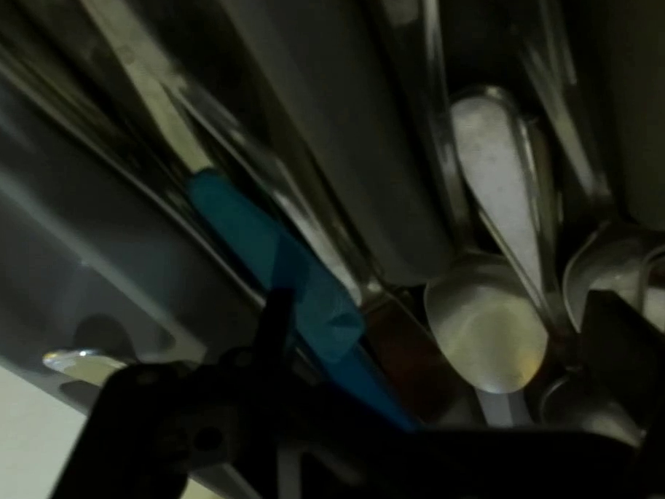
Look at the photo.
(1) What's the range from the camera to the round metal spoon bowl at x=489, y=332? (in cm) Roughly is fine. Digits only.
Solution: 18
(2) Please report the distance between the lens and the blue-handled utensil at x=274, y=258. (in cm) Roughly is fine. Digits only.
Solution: 15
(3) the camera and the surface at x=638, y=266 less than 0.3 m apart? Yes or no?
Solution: Yes.
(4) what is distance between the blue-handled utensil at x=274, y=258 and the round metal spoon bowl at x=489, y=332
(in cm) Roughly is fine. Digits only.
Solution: 8
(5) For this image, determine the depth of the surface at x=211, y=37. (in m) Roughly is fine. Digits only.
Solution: 0.10
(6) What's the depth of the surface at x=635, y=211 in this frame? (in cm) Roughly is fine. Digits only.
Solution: 13
